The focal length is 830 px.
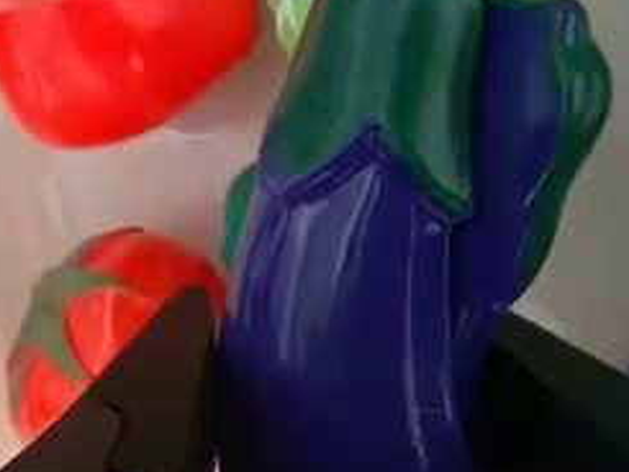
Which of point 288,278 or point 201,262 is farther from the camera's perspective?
point 201,262

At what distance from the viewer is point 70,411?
0.234ft

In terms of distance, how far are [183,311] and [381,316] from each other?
0.095 ft

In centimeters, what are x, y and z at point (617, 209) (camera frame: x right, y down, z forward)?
(6.4, -0.6, 18.2)

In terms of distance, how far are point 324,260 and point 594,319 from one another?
0.406 feet

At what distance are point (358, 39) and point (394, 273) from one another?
2.3 cm

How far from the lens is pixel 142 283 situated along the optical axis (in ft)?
0.542

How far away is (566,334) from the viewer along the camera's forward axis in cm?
18.9

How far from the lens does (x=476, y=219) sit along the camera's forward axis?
3.23 inches

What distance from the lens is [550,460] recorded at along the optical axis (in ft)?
0.273

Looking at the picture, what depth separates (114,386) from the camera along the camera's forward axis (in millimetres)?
78

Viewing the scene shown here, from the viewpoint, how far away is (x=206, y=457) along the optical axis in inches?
2.64

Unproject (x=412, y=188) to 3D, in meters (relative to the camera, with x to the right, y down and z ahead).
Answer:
(0.009, -0.004, 0.078)

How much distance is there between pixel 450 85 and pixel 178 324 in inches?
1.57

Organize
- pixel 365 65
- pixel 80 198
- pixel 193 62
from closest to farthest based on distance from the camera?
pixel 365 65 → pixel 193 62 → pixel 80 198

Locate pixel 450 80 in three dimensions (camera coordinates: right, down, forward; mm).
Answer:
(13, -15, 81)

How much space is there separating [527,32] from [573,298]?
0.377ft

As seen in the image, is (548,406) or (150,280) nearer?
(548,406)

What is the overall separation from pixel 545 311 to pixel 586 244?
0.057ft

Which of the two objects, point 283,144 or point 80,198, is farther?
point 80,198

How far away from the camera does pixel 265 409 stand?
0.276 feet

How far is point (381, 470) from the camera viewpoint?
3.25 inches

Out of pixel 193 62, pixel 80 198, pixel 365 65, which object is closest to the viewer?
pixel 365 65
